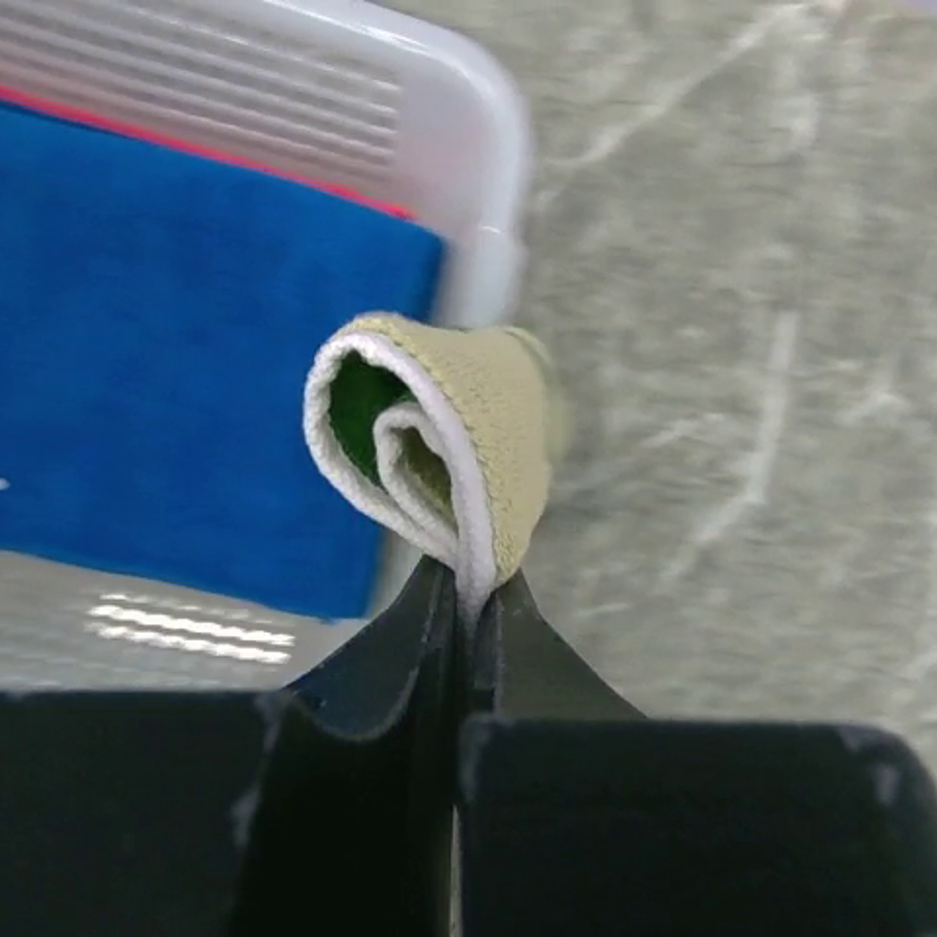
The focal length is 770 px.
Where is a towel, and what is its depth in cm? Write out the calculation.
Location: (116, 307)
Opposite edges: (89, 566), (169, 150)
Apparent size = sqrt((169 - 89)^2 + (566 - 150)^2) = 424 px
Real size ≈ 14.7 cm
Distance from the camera = focal length * real size / apparent size = 770 * 14.7 / 424 = 26.7 cm
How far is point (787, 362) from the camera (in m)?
0.40
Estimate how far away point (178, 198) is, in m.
0.25
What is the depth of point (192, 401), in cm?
26.2
